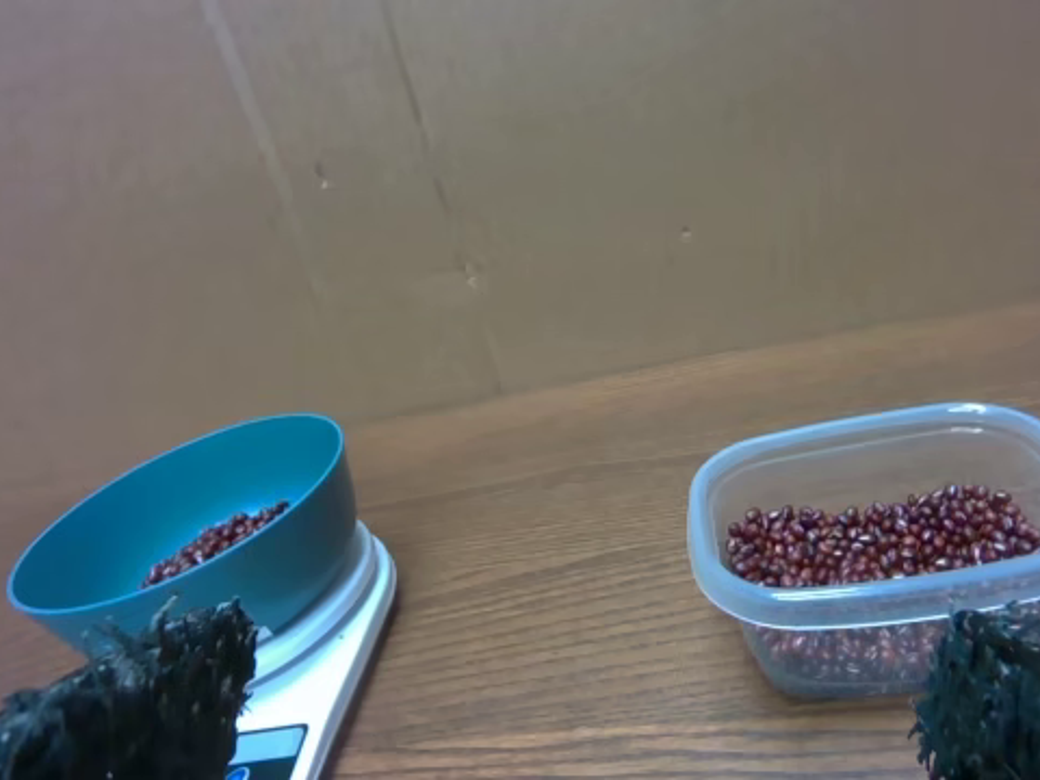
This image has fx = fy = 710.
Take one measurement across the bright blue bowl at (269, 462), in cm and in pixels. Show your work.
Actual span ≈ 16.7 cm
Opposite edges: (27, 550), (354, 514)
Span in the image = √((354 - 27)² + (550 - 514)²) = 329 px
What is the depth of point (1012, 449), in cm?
31.1
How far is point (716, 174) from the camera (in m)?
0.562
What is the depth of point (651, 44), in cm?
52.9
